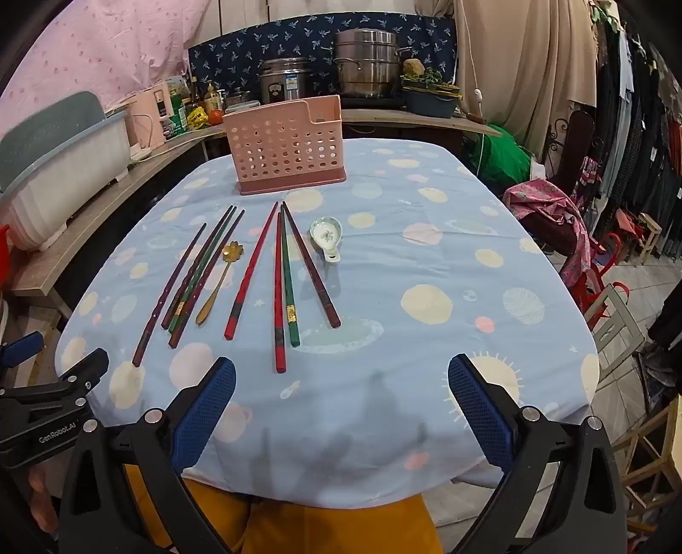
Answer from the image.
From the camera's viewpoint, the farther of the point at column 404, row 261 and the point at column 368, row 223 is the point at column 368, row 223.
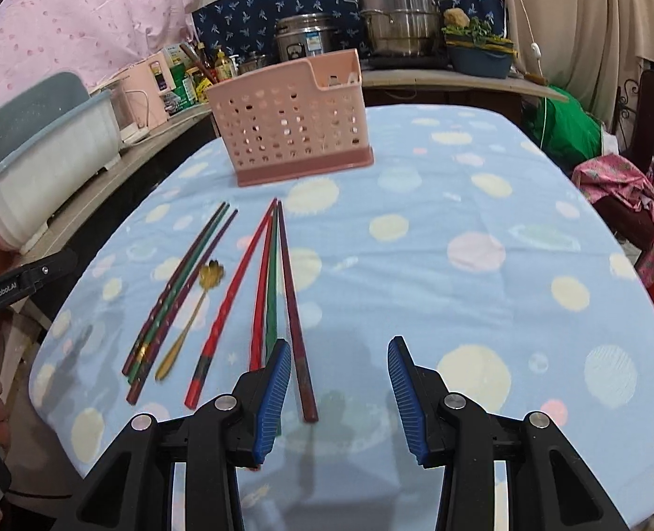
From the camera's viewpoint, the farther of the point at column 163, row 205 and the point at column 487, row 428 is the point at column 163, row 205.
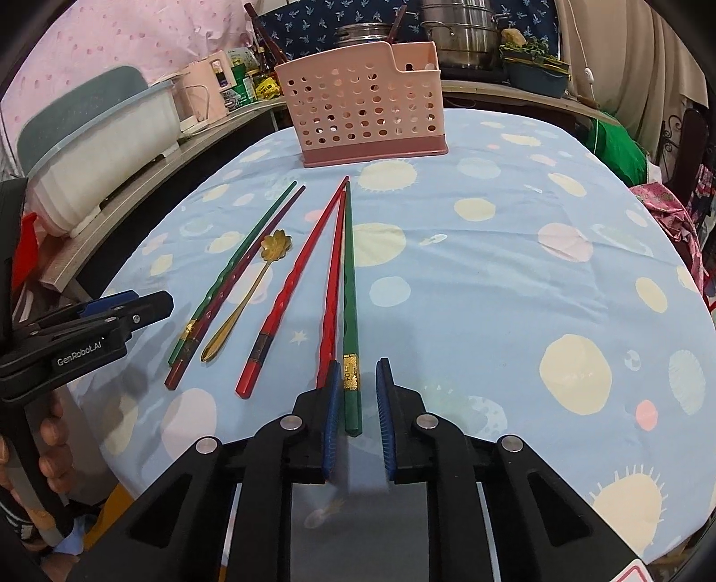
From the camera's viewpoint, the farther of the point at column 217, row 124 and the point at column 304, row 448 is the point at column 217, row 124.
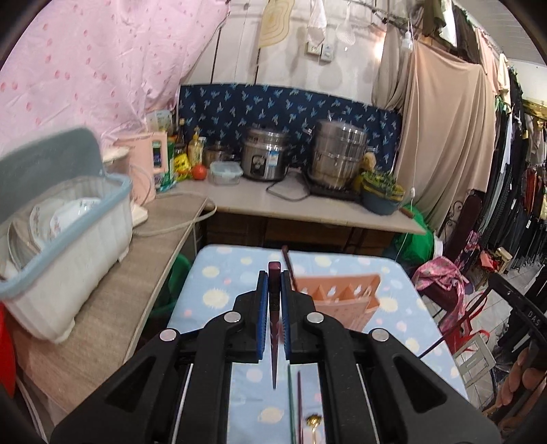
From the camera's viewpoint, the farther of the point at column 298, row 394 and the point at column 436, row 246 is the point at column 436, row 246.
